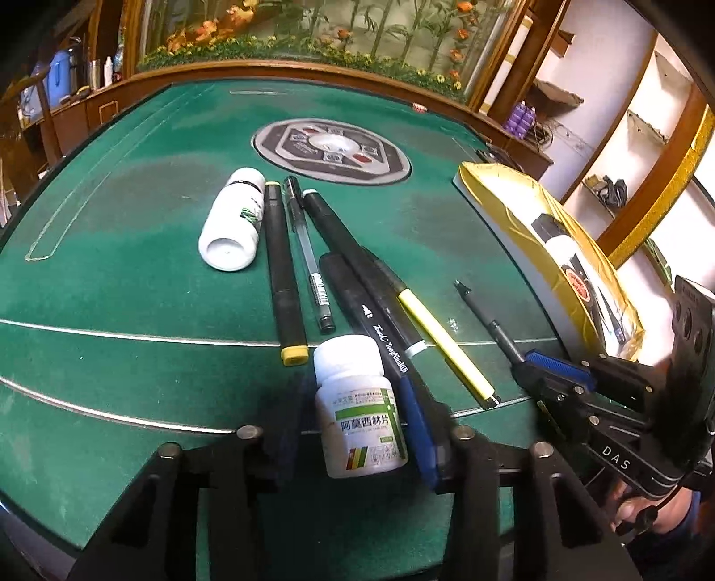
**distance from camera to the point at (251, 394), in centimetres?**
Approximately 12.1 cm.

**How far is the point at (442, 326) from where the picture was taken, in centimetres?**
Approximately 17.6 cm.

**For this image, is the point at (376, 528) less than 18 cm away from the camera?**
Yes.

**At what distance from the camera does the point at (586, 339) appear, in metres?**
Approximately 0.175 m.

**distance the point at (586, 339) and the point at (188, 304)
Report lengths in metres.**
Approximately 0.303 m.

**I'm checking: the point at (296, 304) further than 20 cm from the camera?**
No.

